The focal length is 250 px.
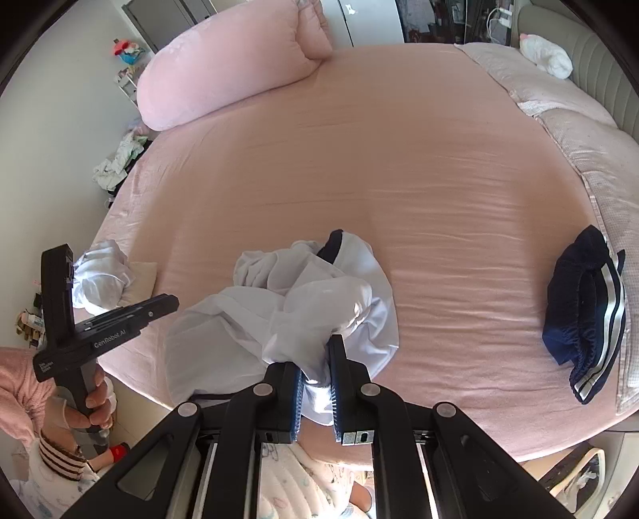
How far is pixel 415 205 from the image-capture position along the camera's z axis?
1.068 feet

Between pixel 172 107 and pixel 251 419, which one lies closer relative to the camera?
pixel 251 419

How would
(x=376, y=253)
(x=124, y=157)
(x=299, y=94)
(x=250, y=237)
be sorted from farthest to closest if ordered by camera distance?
1. (x=124, y=157)
2. (x=299, y=94)
3. (x=250, y=237)
4. (x=376, y=253)

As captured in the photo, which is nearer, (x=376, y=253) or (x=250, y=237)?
(x=376, y=253)

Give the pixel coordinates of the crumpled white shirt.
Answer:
(319,295)

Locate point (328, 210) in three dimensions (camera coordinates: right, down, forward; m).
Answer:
(0.013, -0.101, 0.365)

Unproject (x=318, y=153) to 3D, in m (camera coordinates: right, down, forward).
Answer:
(-0.001, -0.238, 0.435)

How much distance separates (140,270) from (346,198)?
0.40 metres

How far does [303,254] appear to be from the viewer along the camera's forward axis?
275 millimetres

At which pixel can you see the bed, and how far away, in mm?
[399,168], 364 mm

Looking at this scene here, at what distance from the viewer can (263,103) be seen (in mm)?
643

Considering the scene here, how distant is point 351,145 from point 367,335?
0.36 m

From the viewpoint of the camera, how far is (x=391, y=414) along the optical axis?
6.6 centimetres

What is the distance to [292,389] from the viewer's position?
84mm

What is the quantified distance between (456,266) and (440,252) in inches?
1.12

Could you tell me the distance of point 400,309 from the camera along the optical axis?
27.1cm

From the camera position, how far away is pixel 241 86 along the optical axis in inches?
25.24

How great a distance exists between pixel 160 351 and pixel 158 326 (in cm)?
4.9

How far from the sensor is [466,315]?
0.24 m
